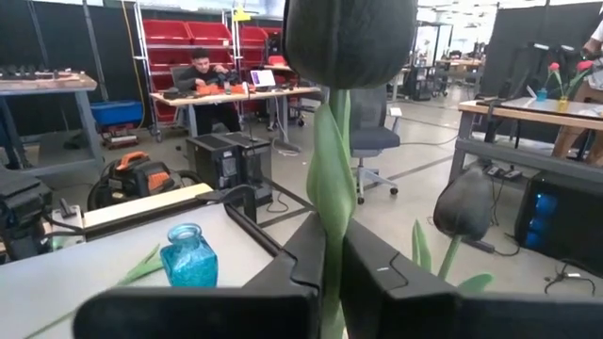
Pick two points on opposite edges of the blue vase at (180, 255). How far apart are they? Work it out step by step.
True span ≈ 8.0 cm
Endpoints: (160, 255), (216, 255)
Apparent span = 216 - 160 = 56 px
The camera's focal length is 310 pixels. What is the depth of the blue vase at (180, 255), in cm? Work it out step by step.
Distance from the camera = focal length × true span / apparent span = 310 × 8.0 / 56 = 44.3 cm
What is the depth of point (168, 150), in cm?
349.9
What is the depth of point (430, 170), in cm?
324.1
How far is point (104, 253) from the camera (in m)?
0.56
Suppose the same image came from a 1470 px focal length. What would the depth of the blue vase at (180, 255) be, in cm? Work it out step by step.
Distance from the camera = focal length × true span / apparent span = 1470 × 8.0 / 56 = 210.0 cm
